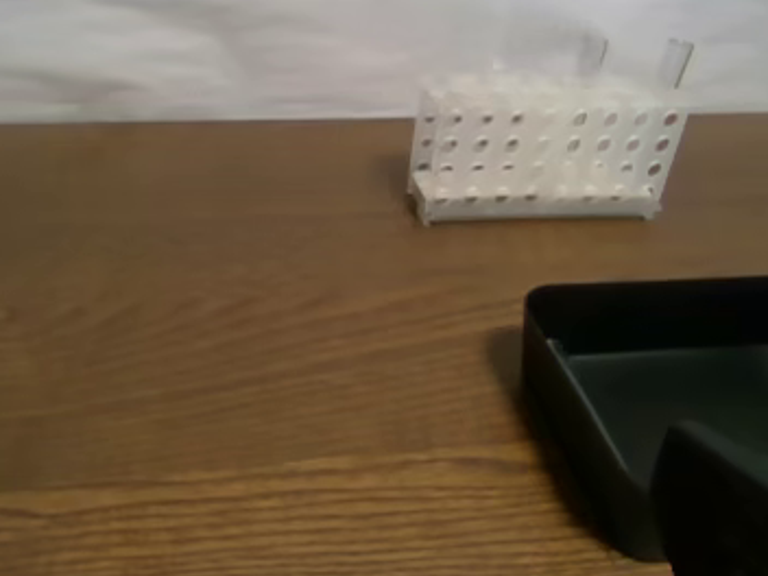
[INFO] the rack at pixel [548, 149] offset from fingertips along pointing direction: 392 mm
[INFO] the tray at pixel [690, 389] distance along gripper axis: 224 mm
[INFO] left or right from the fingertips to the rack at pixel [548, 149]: right
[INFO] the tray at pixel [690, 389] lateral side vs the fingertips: right
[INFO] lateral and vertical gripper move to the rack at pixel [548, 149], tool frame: 144 mm right, 110 mm down
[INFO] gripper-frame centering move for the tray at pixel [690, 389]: 186 mm right, 173 mm down
